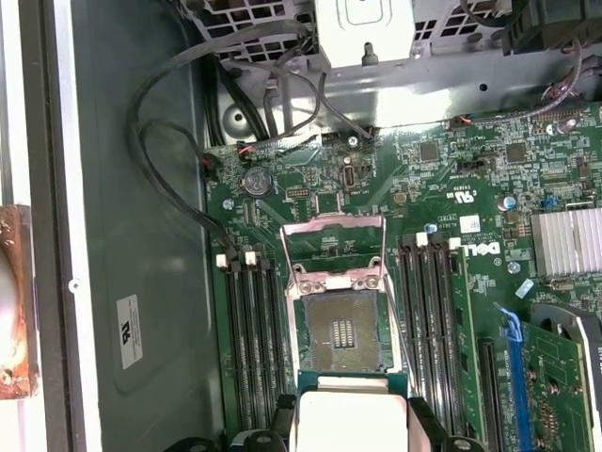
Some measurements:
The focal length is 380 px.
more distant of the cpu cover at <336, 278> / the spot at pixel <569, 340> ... the cpu cover at <336, 278>
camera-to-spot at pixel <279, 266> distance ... 0.268 m
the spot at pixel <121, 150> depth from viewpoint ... 0.172 m
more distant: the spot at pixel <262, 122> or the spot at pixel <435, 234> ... the spot at pixel <262, 122>
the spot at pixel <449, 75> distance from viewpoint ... 0.275 m
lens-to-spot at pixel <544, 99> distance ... 0.251 m
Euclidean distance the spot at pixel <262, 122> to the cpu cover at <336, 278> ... 0.131 m
